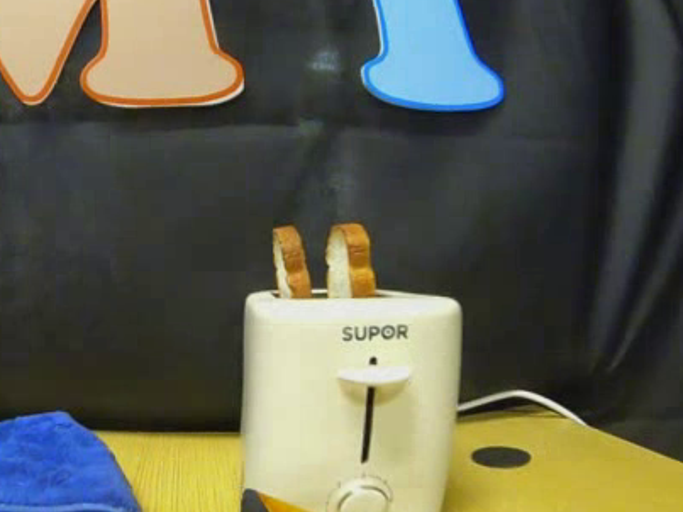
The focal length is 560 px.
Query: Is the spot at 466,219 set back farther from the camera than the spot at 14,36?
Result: Yes.
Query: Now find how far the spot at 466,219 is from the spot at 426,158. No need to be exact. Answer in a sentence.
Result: Measured point to point, the spot at 426,158 and the spot at 466,219 are 8 cm apart.
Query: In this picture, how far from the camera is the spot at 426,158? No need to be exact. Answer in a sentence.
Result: The image puts the spot at 426,158 at a depth of 55 cm.
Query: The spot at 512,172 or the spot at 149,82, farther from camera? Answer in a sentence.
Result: Between the spot at 149,82 and the spot at 512,172, the one that lies farther from the camera is the spot at 512,172.
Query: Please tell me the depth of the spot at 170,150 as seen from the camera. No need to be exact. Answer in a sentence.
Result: The z-distance from the camera to the spot at 170,150 is 48 cm.
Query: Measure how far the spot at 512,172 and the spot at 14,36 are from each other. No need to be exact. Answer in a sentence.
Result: The spot at 512,172 and the spot at 14,36 sit about 54 cm from each other.
